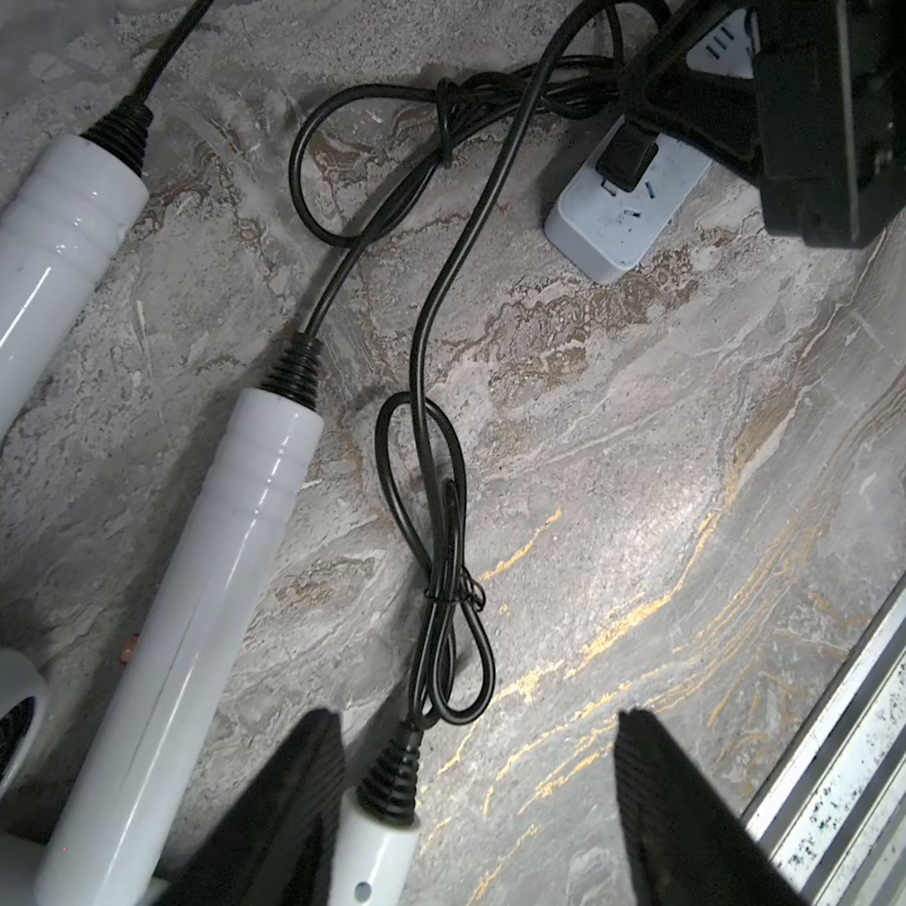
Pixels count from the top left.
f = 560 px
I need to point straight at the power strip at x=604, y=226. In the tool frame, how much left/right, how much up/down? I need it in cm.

right: 5.2, then up: 5.0

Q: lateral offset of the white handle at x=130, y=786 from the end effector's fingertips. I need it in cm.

left: 11.5

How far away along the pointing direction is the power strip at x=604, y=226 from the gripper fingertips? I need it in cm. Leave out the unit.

18.8

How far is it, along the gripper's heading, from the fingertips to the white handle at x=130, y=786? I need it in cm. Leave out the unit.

5.1

